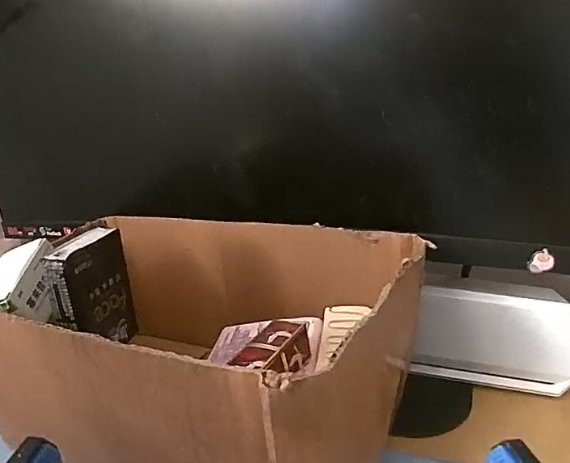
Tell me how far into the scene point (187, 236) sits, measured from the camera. about 335 mm
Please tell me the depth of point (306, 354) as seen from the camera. about 254 mm
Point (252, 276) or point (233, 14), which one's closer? point (233, 14)
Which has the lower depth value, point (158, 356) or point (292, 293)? point (158, 356)
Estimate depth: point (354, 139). about 285 mm
